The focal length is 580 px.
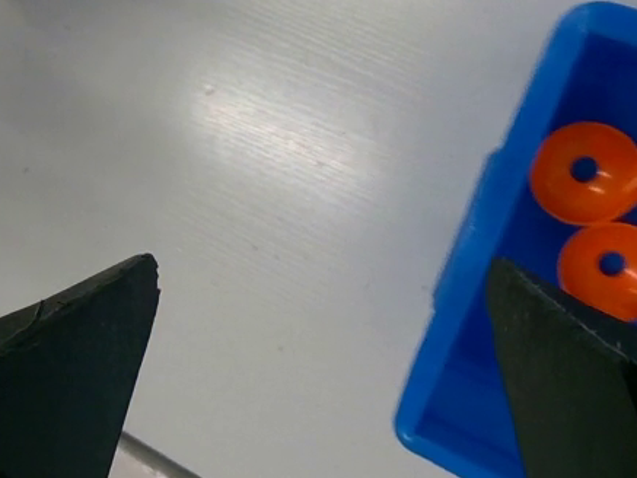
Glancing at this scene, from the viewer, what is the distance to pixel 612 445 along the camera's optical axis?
0.262 ft

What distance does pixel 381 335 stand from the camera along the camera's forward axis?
34.3 cm

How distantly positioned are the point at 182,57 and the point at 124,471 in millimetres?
322

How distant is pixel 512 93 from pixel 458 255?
10.1cm

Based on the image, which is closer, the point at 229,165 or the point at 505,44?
the point at 505,44

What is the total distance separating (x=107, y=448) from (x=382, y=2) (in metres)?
0.24

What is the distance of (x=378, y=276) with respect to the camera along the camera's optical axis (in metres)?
0.33

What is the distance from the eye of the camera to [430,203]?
30.6 centimetres

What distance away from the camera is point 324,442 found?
38.4 centimetres

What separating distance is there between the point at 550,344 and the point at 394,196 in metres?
0.21

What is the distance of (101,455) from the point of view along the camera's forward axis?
0.398 feet

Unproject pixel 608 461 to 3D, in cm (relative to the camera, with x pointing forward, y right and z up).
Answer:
(8.1, 4.1, -3.1)

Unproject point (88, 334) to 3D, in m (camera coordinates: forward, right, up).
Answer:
(0.113, -0.044, -0.018)

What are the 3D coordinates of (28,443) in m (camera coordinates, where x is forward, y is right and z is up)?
(0.094, -0.046, -0.032)

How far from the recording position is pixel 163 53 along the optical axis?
13.33 inches

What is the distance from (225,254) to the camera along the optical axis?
36.8 cm

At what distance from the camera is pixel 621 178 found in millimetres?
251

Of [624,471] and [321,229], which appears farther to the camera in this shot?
[321,229]

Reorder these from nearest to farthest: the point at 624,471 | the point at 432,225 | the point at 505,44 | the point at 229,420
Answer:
the point at 624,471 < the point at 505,44 < the point at 432,225 < the point at 229,420

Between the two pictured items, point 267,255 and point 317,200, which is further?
point 267,255

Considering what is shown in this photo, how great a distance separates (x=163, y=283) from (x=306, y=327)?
10.6cm

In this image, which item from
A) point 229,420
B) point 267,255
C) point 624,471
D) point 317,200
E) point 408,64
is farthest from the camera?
point 229,420

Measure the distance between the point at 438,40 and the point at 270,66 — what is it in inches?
3.73
